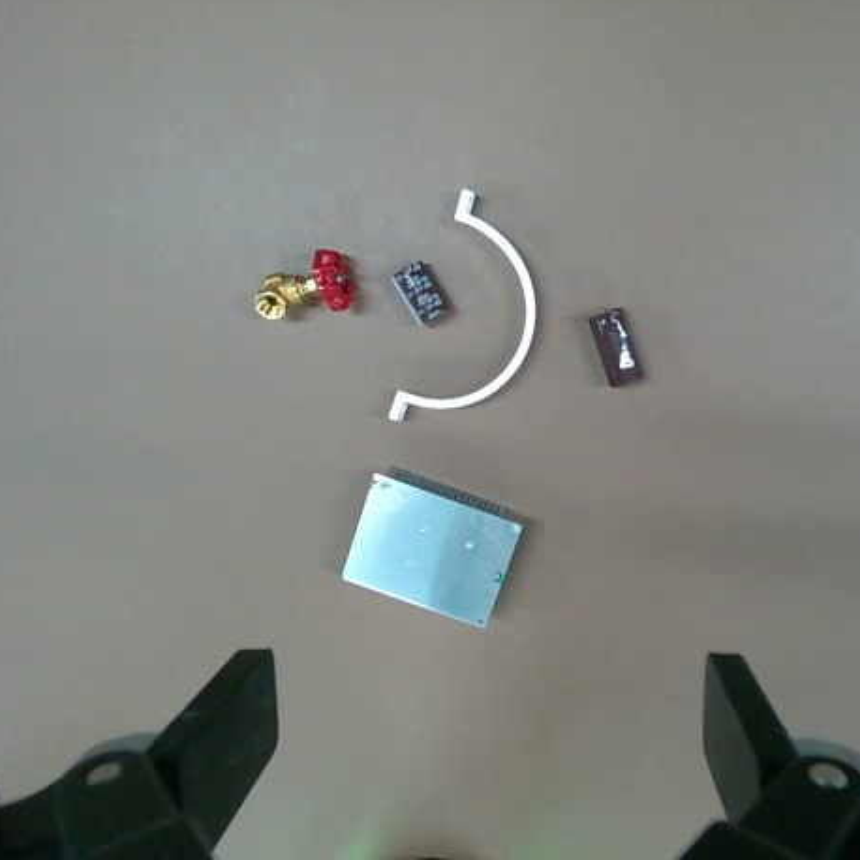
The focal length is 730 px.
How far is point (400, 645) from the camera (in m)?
0.661
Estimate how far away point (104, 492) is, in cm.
64.7
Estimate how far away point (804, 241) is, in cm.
59.9
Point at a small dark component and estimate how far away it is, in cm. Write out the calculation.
Pixel: (618, 357)
Endpoints: (603, 310), (626, 381)
Apparent span = sqrt((626 - 603)**2 + (381 - 310)**2) = 75 px
True span ~ 6.1 cm
Depth = focal length * true span / apparent span = 730 * 6.1 / 75 = 59.4 cm
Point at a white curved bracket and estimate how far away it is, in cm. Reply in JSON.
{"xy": [464, 207], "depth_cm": 58.3}
